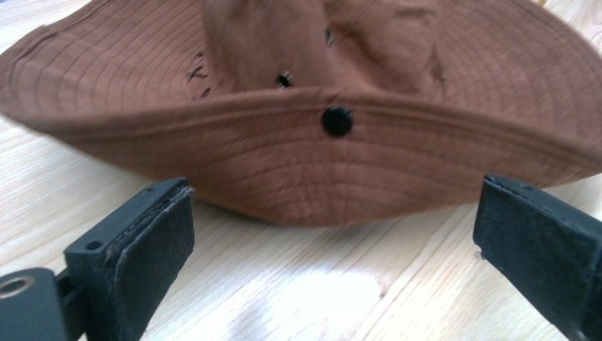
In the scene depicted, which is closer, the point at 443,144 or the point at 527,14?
the point at 443,144

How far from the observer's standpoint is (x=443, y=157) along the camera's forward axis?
0.400ft

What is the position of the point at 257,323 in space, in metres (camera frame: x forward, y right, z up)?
(0.138, -0.020, -0.068)

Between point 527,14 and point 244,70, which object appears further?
point 527,14

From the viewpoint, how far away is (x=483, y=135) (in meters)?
0.12

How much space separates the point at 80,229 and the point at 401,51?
20.0 centimetres

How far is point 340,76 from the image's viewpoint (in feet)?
0.42

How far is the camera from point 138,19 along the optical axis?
250mm

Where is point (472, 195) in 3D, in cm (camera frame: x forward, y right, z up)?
(12.8, 7.1, -1.0)

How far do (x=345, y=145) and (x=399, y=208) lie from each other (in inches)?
1.43

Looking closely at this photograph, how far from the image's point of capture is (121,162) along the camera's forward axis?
0.13 meters

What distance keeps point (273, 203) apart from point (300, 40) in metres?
0.07

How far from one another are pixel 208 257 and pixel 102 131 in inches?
3.02

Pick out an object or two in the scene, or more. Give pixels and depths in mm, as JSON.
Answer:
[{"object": "brown hat", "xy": [313, 162], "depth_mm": 126}]

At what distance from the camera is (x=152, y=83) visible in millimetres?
214

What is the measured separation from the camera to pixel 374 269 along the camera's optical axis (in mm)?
151

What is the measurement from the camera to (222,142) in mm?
121

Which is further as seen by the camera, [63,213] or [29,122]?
[63,213]
